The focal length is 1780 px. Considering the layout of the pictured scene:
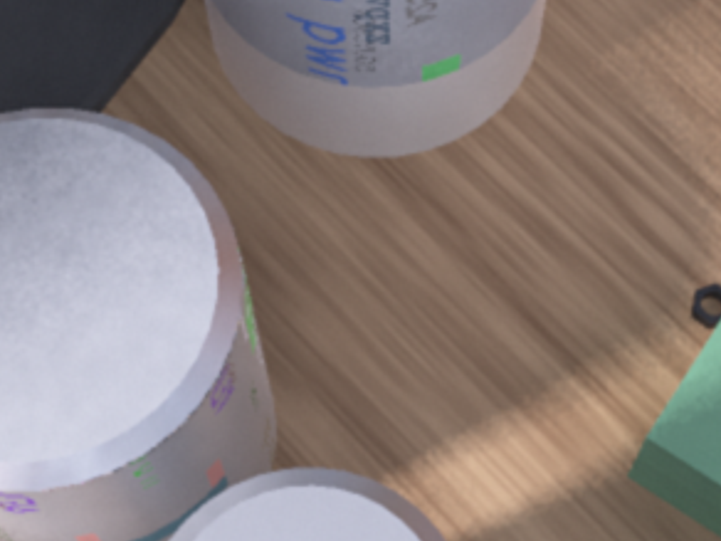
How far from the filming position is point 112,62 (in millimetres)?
455

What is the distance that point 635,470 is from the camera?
416 mm

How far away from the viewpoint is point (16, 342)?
12.73 inches

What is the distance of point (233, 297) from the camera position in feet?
1.08

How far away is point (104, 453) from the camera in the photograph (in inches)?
12.49

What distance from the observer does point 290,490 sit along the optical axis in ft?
0.95

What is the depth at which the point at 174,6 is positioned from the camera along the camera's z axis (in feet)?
1.52

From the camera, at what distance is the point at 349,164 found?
0.46 metres

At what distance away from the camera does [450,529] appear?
42.1 centimetres
